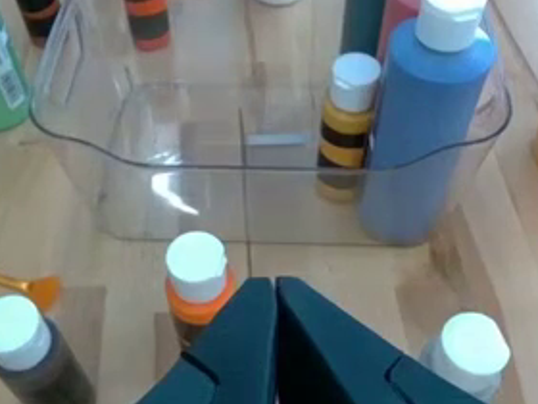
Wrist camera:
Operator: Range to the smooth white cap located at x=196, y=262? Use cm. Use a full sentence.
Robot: The distance from the camera to the smooth white cap located at x=196, y=262 is 27.7 centimetres.
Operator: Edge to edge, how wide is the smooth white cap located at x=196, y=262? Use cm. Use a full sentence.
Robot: The width of the smooth white cap located at x=196, y=262 is 2.6 centimetres.
